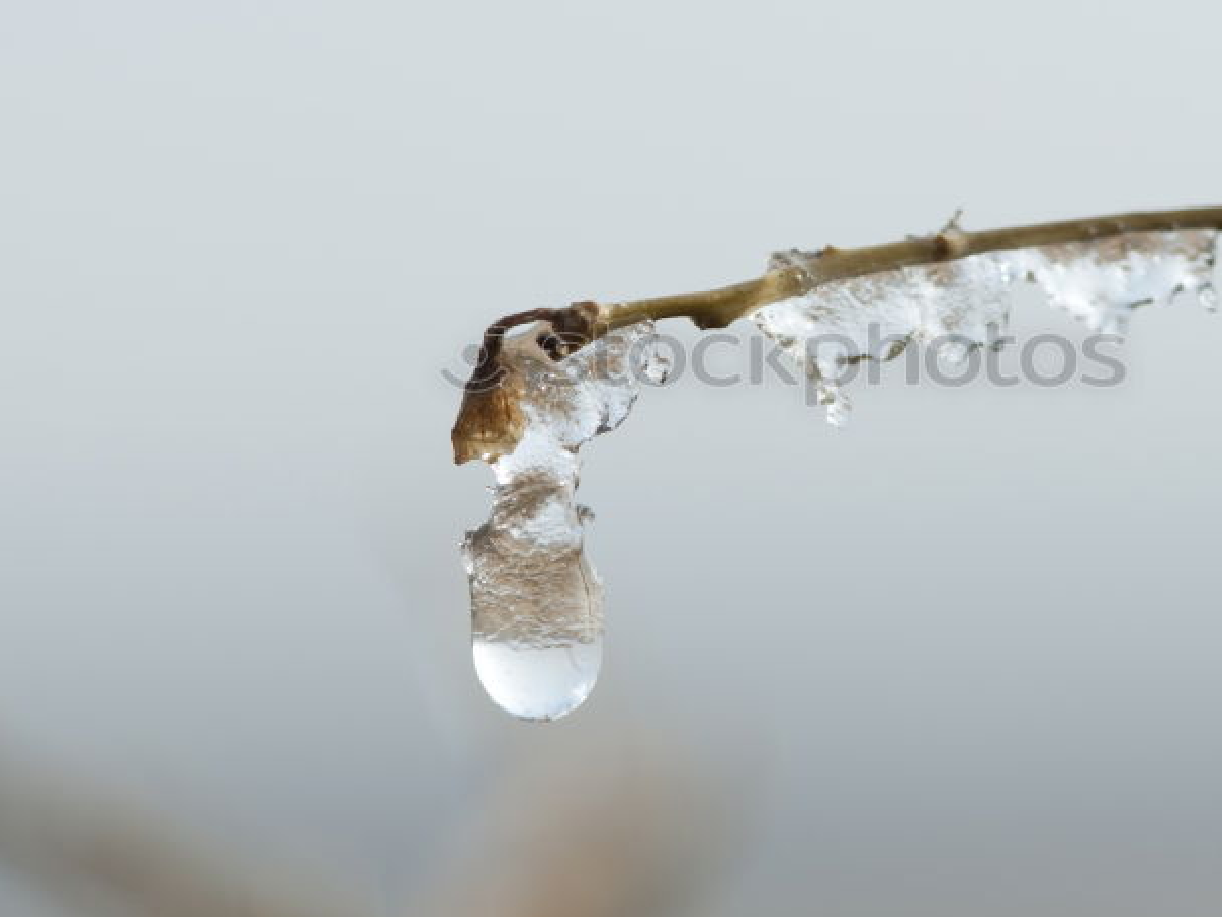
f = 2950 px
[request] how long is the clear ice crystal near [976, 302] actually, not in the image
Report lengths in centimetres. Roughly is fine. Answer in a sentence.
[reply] It comes to about 2cm.
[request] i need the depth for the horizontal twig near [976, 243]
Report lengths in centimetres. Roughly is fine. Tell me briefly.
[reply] Somewhere near 11cm.
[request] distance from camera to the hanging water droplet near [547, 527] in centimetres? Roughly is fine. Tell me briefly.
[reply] 12cm, roughly.
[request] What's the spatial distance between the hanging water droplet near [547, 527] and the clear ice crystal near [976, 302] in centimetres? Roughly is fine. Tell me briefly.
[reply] Around 2cm, point to point.
